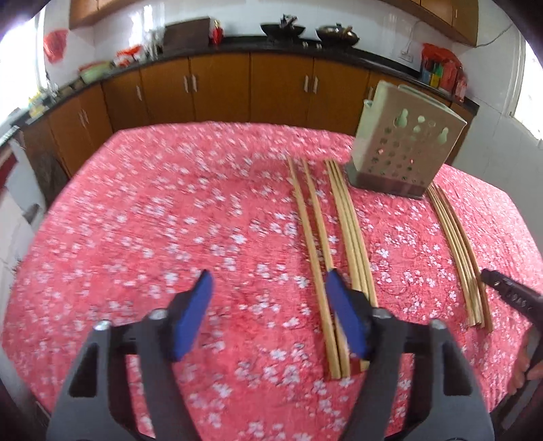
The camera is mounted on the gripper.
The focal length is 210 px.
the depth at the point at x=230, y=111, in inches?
48.1 in
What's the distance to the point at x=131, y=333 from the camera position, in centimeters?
6.2 cm
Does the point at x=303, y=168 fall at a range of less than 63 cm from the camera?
yes
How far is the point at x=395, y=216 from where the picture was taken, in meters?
0.225 m
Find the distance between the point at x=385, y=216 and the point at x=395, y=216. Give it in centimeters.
1.6 cm
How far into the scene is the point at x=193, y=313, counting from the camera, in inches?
3.3 in
